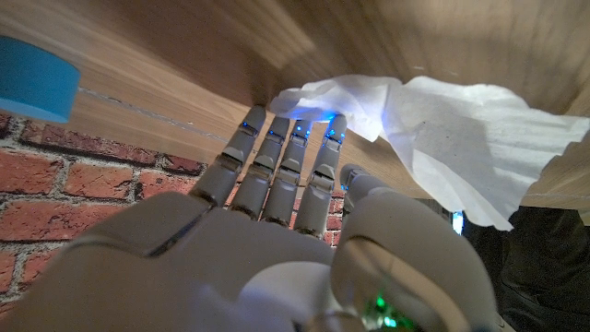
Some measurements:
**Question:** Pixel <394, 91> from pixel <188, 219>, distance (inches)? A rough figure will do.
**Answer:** Just about 4 in.

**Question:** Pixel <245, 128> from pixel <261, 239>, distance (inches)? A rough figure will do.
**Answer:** Just about 3 in.

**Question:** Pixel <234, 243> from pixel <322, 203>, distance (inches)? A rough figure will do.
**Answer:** Just about 2 in.

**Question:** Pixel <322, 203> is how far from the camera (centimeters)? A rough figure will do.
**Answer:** 11 cm, roughly.

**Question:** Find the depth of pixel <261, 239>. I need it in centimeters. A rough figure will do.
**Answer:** Estimated at 7 cm.

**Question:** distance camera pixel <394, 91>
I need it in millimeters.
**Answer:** Depth: 110 mm.

